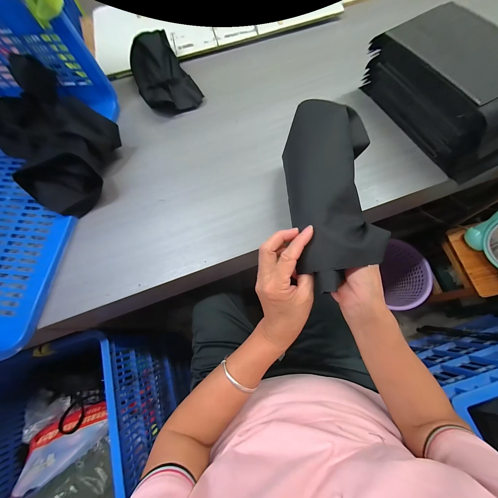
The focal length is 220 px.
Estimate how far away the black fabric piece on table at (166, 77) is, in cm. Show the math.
Endpoints: (136, 35), (184, 112)
Real size ≈ 21.9 cm
Apparent size = √((184 - 136)² + (112 - 35)²) = 91 px
Depth = focal length · real size / apparent size = 220 · 21.9 / 91 = 52.9 cm
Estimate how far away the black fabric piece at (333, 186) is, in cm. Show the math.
Endpoints: (312, 99), (337, 291)
Real size ≈ 28.4 cm
Apparent size = √((337 - 312)² + (291 - 99)²) = 194 px
Depth = focal length · real size / apparent size = 220 · 28.4 / 194 = 32.2 cm
